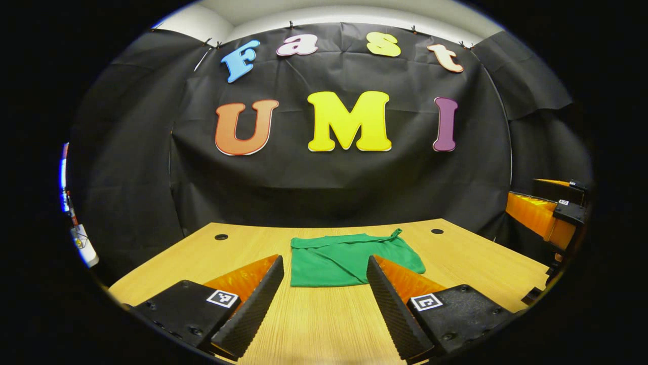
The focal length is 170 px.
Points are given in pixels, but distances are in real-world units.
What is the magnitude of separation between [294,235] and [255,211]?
0.230m

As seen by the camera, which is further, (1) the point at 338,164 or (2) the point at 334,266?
(1) the point at 338,164

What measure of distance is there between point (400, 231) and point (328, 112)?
1.832 ft

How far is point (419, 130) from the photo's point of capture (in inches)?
20.83

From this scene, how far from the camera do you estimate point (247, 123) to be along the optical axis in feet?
1.899

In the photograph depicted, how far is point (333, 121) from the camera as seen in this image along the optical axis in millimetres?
553

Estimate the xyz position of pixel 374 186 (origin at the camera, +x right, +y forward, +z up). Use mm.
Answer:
(195, 594, -6)

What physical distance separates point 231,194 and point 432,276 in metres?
0.779

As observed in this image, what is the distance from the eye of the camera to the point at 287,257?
0.400 meters

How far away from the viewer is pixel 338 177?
593 millimetres

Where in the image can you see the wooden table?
[324, 324]

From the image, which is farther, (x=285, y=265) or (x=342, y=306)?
(x=285, y=265)

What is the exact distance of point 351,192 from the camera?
0.604 metres

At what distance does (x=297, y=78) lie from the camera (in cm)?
54.4

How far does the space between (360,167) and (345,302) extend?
48.6 centimetres

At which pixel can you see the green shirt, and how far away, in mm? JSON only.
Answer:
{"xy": [349, 256], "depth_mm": 396}

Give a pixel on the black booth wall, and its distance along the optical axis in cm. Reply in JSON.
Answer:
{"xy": [334, 187], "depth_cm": 60.2}

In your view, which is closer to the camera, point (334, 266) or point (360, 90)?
point (334, 266)

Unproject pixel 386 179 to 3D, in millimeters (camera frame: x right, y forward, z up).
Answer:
(240, 585, 24)

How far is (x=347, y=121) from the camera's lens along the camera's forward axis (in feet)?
1.800
